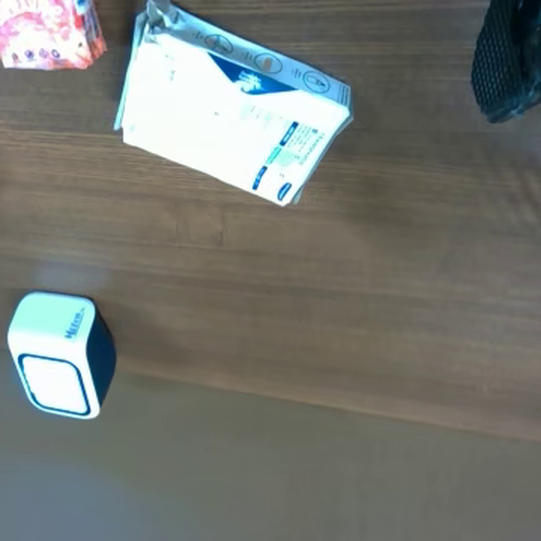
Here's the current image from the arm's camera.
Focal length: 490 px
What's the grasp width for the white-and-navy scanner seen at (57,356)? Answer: 4.5 inches.
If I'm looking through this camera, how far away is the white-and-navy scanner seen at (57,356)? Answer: 19.0 inches.
